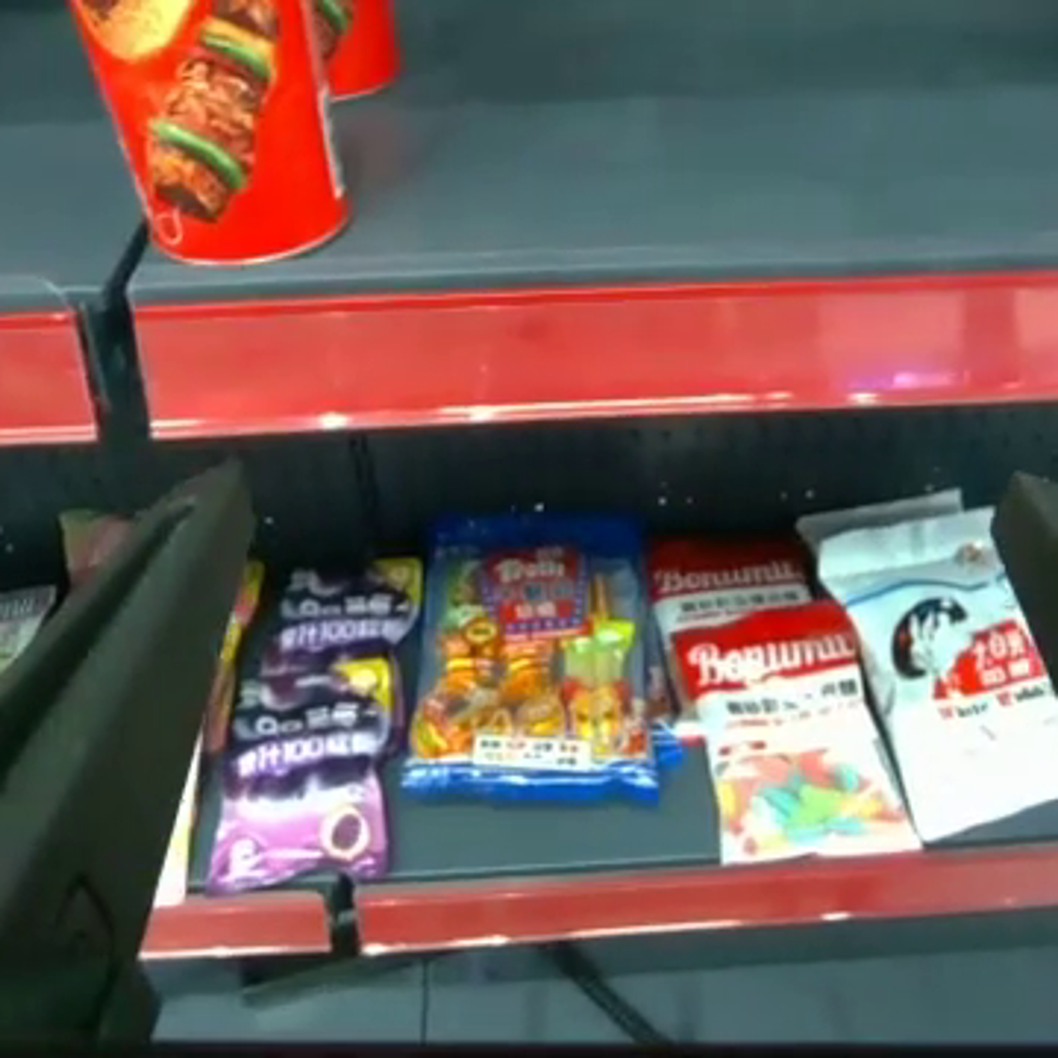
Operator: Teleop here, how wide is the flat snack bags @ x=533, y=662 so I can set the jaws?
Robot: 0.153 metres
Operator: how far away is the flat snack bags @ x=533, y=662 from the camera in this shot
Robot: 0.669 metres
